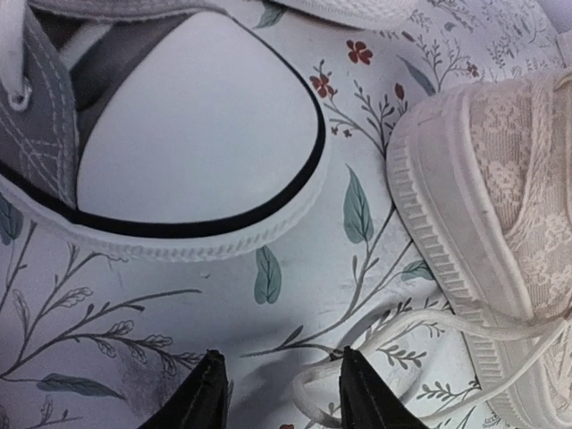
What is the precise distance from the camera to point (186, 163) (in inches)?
2.60

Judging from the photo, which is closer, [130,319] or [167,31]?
[167,31]

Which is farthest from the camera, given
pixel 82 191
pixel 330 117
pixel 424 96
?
pixel 424 96

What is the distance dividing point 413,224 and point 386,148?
0.037 meters

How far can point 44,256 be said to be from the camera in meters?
0.084

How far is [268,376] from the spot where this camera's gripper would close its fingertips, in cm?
1.3

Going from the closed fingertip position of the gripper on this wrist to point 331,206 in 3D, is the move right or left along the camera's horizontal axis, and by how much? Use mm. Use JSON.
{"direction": "right", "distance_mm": 19}

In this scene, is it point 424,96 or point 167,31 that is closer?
point 167,31

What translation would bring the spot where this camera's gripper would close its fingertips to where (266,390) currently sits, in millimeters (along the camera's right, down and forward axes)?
(-6, 15, 6)

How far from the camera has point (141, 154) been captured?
0.063 m

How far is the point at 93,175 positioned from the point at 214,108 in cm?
3.3

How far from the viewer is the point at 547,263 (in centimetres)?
8.4

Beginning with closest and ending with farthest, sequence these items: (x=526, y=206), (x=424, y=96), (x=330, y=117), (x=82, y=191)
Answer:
(x=82, y=191) < (x=526, y=206) < (x=330, y=117) < (x=424, y=96)

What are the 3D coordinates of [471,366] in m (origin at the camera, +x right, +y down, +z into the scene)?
(0.104, 0.087, 0.131)

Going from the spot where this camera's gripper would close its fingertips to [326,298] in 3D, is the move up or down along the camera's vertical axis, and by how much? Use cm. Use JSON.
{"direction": "up", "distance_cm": 1.8}

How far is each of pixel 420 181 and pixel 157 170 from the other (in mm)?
95

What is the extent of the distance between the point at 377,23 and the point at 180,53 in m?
0.099

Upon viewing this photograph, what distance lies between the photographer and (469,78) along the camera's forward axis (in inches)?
6.70

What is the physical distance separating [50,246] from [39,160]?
4.3cm

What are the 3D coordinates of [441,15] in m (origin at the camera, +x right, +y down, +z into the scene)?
(0.120, -0.148, 0.177)

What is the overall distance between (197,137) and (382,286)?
9.6cm

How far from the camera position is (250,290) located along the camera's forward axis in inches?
4.13

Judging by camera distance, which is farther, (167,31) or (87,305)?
(87,305)

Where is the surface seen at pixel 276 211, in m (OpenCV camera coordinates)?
(-0.002, 0.000, 0.073)

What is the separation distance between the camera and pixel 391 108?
5.49 inches

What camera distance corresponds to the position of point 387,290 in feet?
0.399

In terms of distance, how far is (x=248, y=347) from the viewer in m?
0.101
